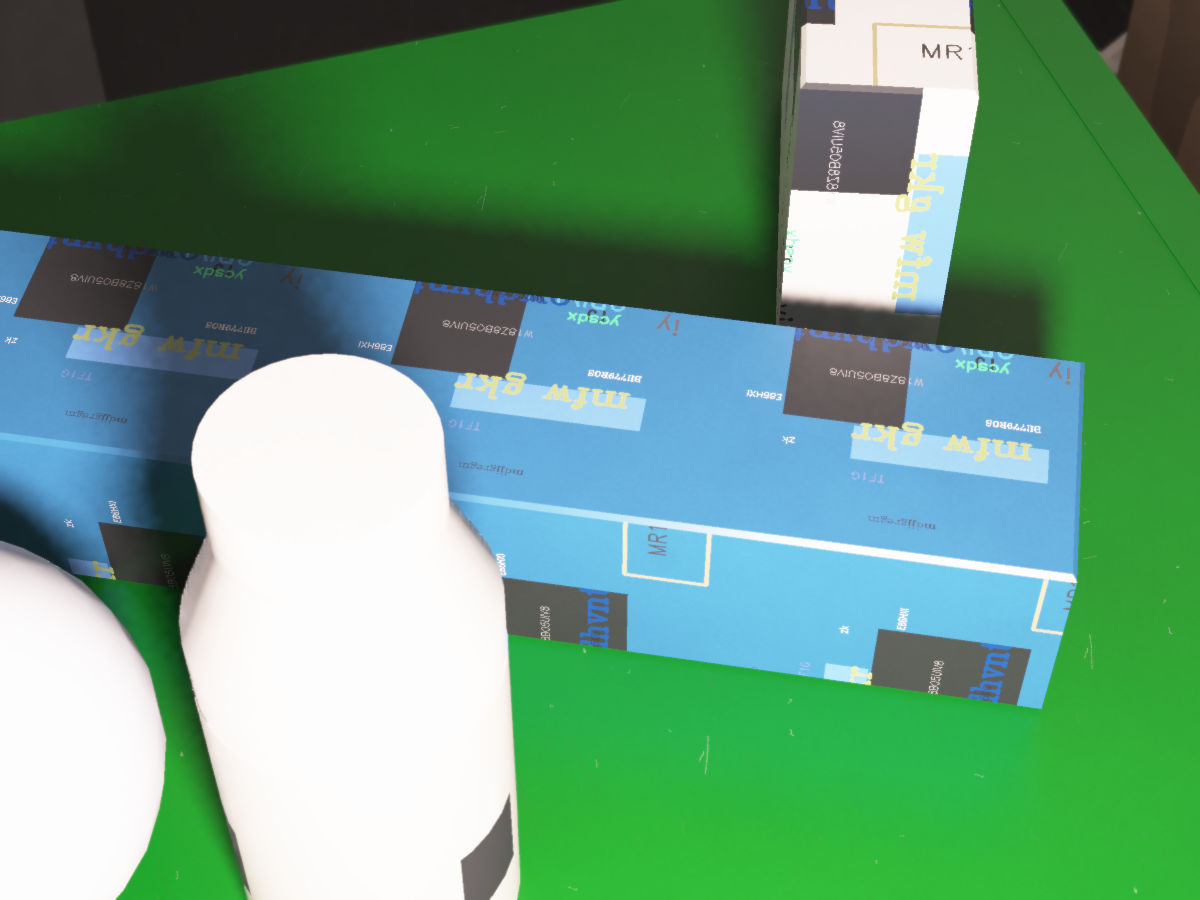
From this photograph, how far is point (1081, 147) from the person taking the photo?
44.8 centimetres

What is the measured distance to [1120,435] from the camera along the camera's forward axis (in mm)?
398

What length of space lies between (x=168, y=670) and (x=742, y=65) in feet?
0.613

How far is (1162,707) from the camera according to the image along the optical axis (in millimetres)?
360

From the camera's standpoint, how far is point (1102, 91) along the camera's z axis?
1.505 feet

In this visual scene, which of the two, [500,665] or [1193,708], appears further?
[1193,708]

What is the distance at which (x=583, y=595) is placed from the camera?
35.6 cm

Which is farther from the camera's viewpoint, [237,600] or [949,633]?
[949,633]

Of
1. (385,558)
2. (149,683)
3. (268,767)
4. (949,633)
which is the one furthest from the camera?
(949,633)

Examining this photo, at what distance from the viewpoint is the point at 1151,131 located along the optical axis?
451 millimetres

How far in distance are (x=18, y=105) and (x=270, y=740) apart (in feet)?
7.823

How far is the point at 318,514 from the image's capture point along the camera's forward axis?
0.253 metres

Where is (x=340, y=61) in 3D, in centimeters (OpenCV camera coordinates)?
(-5.6, -8.3, 46.6)

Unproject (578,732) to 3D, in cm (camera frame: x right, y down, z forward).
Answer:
(-0.4, 4.6, 35.7)

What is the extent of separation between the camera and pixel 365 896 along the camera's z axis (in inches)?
11.85

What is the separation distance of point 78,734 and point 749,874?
0.108 meters

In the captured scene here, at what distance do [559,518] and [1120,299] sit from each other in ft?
0.455
